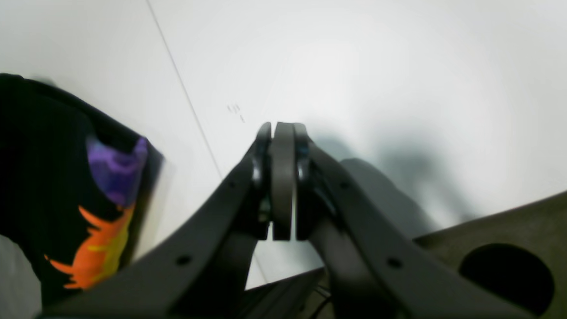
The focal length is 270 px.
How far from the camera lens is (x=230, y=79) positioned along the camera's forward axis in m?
0.20

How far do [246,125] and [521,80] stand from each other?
159 millimetres

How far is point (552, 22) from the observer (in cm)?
12.8

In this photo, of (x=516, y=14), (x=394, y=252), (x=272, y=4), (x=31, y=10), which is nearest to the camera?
(x=394, y=252)

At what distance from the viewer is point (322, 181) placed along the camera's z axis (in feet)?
0.28

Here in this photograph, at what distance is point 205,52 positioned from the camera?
206mm

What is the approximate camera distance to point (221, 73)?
20.1 cm

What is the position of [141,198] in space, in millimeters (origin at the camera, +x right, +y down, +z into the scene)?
(-129, 36, 244)

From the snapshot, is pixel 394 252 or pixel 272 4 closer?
pixel 394 252

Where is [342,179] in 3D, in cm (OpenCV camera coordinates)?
(1.9, 0.7, 8.7)

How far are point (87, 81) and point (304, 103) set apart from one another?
22.2 cm

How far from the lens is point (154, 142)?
23.2cm

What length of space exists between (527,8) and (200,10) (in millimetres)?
203

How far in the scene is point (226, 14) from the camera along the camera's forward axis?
197 millimetres

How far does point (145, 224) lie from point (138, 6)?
18.8 cm

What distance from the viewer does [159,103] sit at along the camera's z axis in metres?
0.23

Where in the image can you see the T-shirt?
[37,175]

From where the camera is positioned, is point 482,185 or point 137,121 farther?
point 137,121
